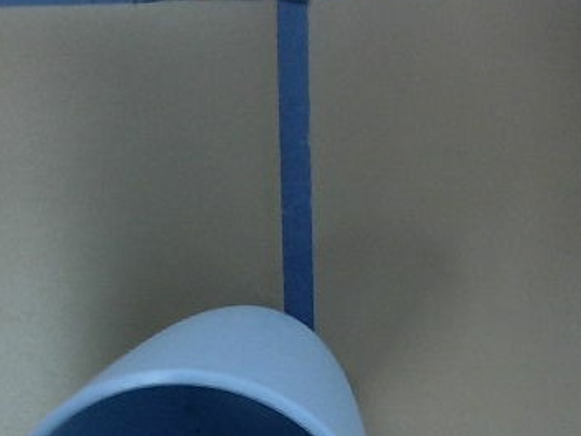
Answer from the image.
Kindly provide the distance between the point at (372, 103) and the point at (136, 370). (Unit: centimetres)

13.3 cm.

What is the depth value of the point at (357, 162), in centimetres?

25.0 cm.

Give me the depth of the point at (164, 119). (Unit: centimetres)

24.9 cm.

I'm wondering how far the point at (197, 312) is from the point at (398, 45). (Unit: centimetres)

10.8 cm.

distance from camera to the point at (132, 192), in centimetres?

25.0 cm.

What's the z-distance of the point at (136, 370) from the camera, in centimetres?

14.9 cm.

